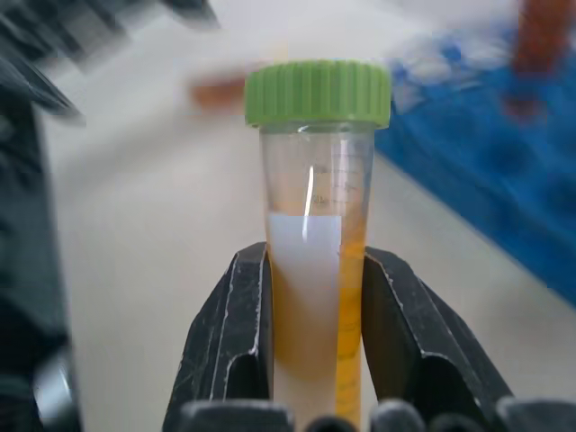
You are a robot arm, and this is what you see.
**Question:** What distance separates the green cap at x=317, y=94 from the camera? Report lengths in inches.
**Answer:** Relative to the camera, the green cap at x=317, y=94 sits at a depth of 2.8 in.

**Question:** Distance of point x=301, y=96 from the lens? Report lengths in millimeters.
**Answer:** The estimated depth of point x=301, y=96 from the camera is 72 mm.

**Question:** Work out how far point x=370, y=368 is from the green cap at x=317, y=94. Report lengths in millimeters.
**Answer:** Between point x=370, y=368 and the green cap at x=317, y=94, the distance is 62 mm.

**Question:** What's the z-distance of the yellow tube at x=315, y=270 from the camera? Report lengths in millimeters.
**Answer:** The camera is separated from the yellow tube at x=315, y=270 by 79 mm.

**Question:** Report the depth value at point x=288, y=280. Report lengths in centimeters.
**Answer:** The range from the camera to point x=288, y=280 is 8.1 cm.

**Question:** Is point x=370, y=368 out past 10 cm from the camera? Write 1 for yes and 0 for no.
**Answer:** 0

